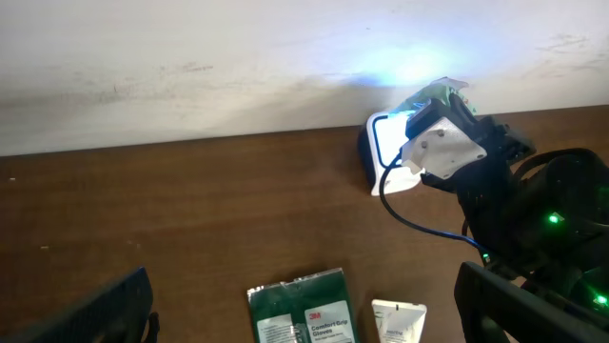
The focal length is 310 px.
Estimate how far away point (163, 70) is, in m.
0.381
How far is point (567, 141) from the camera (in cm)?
64.6
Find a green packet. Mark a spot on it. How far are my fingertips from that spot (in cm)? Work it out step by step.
Where the fingertips would meet: pixel (303, 282), depth ~ 9.5 cm
Green packet: pixel (301, 309), depth ~ 43.6 cm
Forward = object depth - fingertip depth = 43.6 - 9.5 = 34.1 cm
Right of the fingertips ~ -0.7 cm
Down from the fingertips ~ 15.9 cm
Total distance = sqrt(forward**2 + right**2 + down**2) = sqrt(34.1**2 + (-0.7)**2 + 15.9**2) = 37.6 cm
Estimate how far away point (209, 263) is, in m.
0.461
